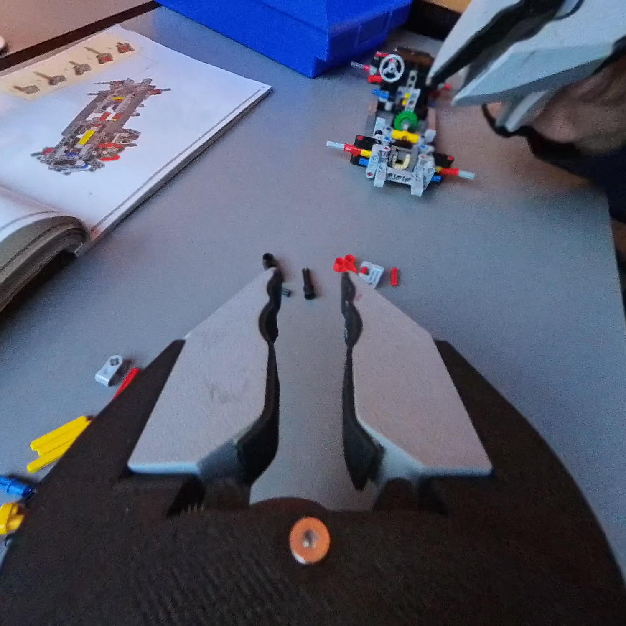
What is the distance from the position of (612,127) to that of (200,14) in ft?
1.510

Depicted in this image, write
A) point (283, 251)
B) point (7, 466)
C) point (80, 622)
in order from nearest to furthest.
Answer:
point (80, 622) → point (7, 466) → point (283, 251)

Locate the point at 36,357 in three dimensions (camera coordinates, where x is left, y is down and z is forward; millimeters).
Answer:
(147, 23, 181)

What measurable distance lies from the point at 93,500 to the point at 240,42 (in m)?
0.505

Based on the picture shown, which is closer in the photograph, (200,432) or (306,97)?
(200,432)

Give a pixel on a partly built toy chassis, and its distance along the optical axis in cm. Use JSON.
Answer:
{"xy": [399, 139], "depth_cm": 30.7}

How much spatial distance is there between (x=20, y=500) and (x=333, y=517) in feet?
0.539

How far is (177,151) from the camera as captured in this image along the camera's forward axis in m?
0.277

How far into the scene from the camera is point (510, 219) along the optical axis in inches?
11.78

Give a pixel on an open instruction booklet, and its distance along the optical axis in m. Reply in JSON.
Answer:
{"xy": [86, 130], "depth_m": 0.274}

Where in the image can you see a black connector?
(268, 261)

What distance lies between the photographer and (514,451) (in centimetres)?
6.7

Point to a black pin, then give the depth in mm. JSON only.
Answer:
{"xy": [308, 285], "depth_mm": 223}

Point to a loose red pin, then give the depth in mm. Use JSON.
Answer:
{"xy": [393, 276], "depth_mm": 241}

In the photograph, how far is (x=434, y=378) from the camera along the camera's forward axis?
0.271ft

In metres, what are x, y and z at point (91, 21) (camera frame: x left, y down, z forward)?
(0.258, -0.342, 0.385)

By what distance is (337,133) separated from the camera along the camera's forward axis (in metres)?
0.332

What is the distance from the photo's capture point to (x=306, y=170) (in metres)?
0.296

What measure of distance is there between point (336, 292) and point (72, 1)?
51.2 centimetres

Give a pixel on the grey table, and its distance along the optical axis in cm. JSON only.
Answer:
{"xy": [497, 294], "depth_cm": 25.0}

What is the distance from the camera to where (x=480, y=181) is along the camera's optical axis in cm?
32.3

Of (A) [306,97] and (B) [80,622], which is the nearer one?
(B) [80,622]

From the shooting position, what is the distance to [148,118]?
0.295 m
